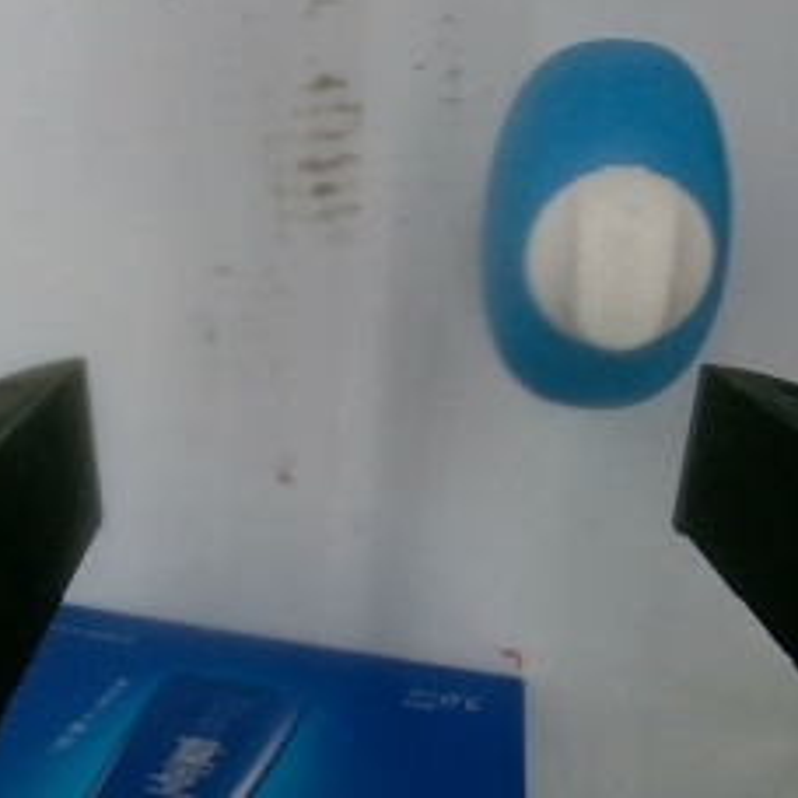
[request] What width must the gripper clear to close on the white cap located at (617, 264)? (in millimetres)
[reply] 33 millimetres.
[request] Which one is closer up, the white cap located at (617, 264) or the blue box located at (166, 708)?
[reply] The white cap.
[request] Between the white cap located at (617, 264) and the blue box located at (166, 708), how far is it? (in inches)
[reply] 10.6 inches.
